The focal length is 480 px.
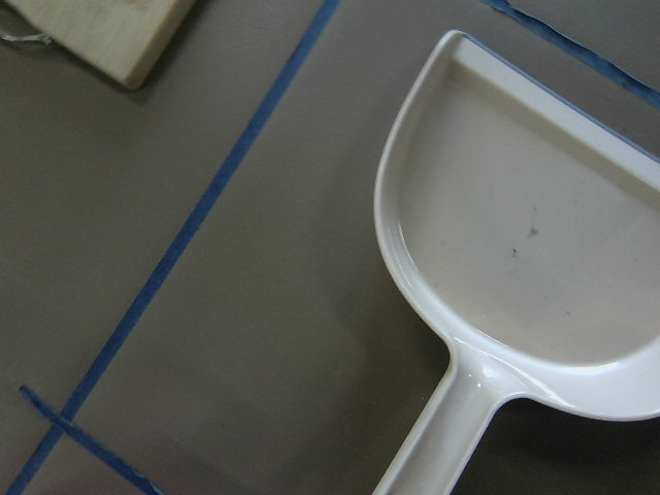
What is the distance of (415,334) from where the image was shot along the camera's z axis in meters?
0.310

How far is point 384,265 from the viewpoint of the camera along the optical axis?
312 millimetres

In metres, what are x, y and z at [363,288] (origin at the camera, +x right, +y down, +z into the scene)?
(0.022, 0.025, 0.314)

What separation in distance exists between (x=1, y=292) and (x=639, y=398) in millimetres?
423

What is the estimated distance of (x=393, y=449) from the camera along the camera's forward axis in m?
0.309

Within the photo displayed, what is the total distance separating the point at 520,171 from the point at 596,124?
56 mm

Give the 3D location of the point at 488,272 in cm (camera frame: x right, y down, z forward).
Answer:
(10.1, 1.4, 30.6)

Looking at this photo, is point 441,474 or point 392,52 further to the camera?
point 392,52

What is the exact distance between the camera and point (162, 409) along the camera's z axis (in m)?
0.322

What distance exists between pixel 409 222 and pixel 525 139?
0.090 m

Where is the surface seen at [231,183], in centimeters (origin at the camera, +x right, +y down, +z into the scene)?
(-6.6, -4.5, 32.2)

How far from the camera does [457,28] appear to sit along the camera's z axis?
31.3 cm

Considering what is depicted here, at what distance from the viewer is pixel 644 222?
0.300 meters

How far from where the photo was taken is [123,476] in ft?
1.058

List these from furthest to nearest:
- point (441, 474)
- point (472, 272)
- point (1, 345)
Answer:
1. point (1, 345)
2. point (472, 272)
3. point (441, 474)

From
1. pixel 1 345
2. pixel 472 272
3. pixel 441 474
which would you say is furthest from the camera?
pixel 1 345

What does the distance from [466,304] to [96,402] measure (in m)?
0.256

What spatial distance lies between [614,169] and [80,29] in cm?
36.1

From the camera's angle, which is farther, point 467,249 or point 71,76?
point 71,76

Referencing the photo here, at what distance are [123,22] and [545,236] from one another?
0.309m

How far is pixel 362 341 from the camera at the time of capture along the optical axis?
31.3 cm

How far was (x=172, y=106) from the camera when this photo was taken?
1.072ft

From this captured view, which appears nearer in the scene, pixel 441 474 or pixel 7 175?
pixel 441 474
